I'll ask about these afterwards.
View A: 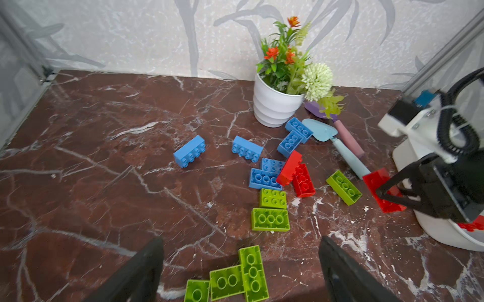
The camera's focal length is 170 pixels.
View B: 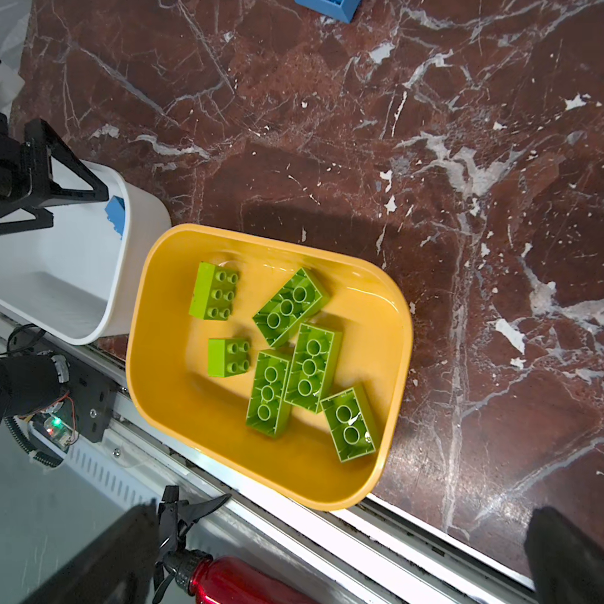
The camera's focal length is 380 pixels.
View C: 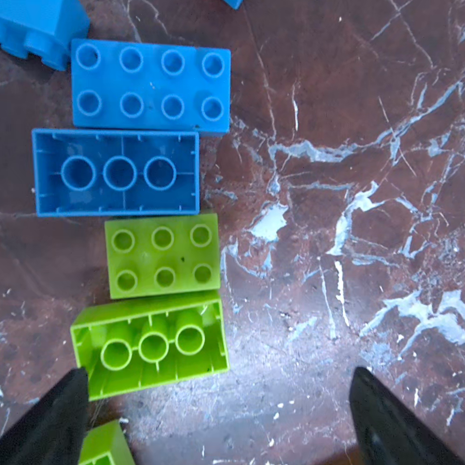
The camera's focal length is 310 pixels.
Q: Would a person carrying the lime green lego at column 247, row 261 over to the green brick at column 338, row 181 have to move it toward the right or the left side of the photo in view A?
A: right
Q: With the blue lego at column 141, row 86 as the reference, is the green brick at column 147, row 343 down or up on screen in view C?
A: down
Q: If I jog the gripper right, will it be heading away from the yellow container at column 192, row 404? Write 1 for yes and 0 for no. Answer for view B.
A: 1
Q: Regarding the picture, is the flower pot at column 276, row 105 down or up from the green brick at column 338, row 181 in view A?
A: up
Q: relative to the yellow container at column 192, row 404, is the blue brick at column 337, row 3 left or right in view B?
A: right
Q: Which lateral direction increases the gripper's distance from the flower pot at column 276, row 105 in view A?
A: left
